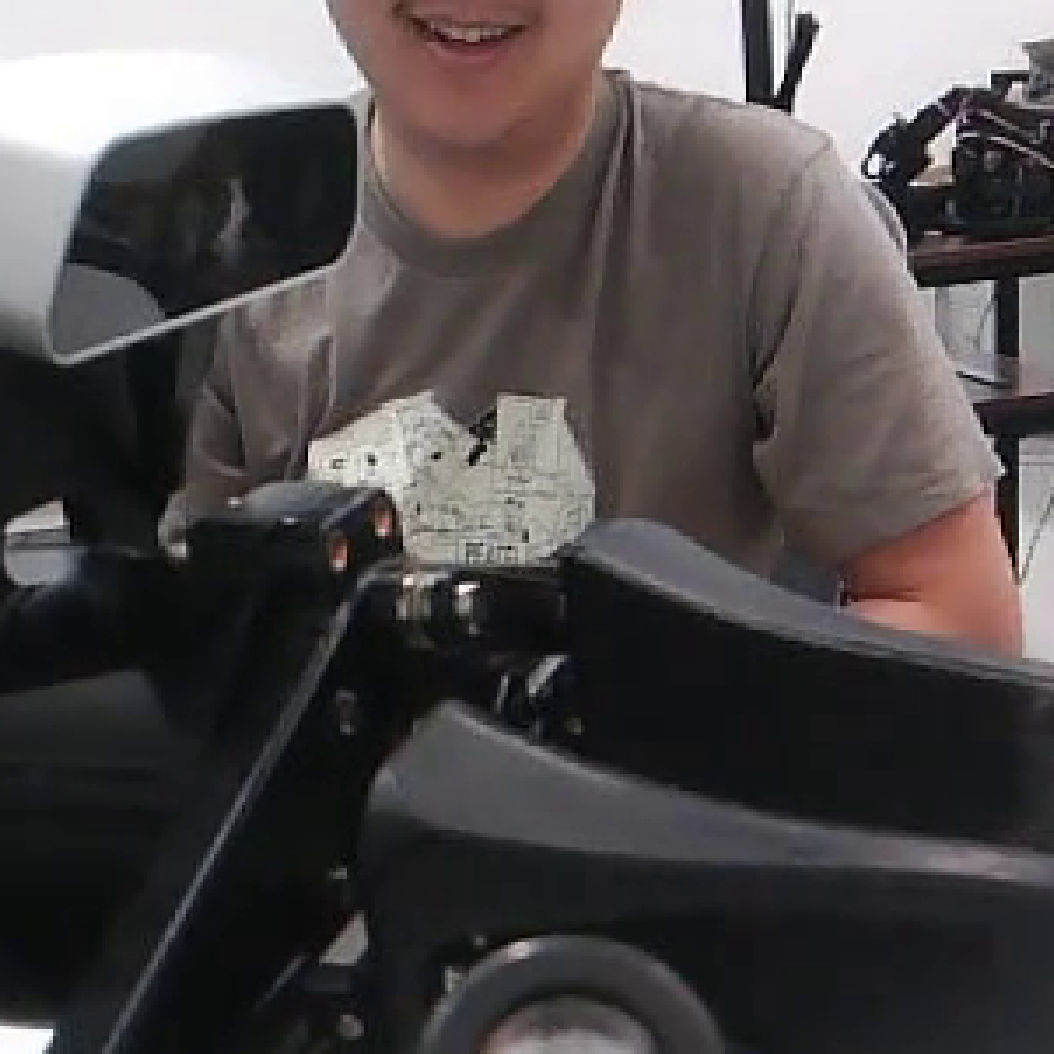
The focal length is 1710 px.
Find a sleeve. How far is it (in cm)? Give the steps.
Position in the image: (873, 449)
Opposite edges: (771, 225), (906, 533)
Size in pixels = √((906 - 771)² + (533 - 225)²) = 336 px
Physical size ≈ 14.1 cm
Depth = focal length · physical size / size in pixels = 1710 · 14.1 / 336 = 71.8 cm
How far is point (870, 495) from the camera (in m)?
0.731
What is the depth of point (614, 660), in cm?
21.4
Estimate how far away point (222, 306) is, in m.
0.203
